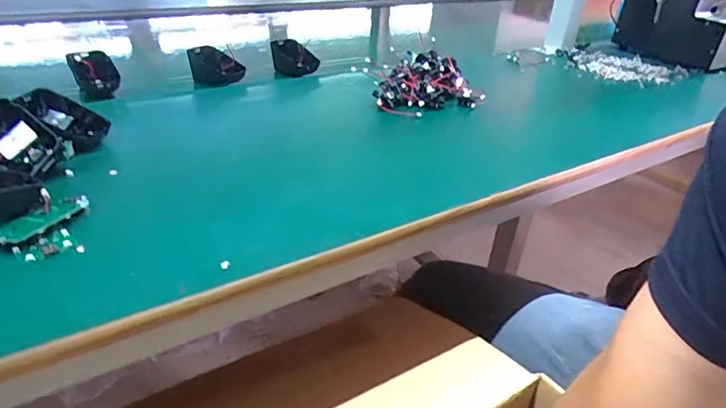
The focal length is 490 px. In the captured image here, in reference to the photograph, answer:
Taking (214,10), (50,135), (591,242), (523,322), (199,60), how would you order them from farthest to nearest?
(591,242)
(214,10)
(199,60)
(523,322)
(50,135)

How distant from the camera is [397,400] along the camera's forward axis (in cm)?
39.7

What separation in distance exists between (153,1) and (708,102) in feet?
3.396

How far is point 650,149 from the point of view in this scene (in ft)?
1.728

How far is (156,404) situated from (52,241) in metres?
0.170

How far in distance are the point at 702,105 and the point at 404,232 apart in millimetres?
746

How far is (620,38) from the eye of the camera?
87.8cm

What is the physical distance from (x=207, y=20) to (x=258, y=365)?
0.779 meters

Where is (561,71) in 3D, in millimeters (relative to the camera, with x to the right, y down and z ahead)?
(312, -209, 773)

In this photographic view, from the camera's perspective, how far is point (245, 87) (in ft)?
1.945

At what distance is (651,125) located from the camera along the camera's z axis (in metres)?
0.850

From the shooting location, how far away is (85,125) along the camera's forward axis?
43.4 cm

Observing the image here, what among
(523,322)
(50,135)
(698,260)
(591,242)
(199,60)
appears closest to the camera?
(698,260)

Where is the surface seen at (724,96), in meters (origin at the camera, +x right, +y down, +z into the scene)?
(0.612, -0.183, 0.833)

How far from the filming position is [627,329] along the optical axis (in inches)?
11.71

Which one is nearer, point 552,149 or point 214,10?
point 552,149

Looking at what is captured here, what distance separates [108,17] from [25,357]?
0.746 metres

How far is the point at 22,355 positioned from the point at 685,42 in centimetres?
97.4

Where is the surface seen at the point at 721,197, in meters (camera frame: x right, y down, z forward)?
(0.189, -0.004, 0.259)

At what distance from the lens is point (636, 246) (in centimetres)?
142.9

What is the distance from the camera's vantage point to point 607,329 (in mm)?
444

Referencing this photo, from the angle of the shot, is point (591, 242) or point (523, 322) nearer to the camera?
point (523, 322)
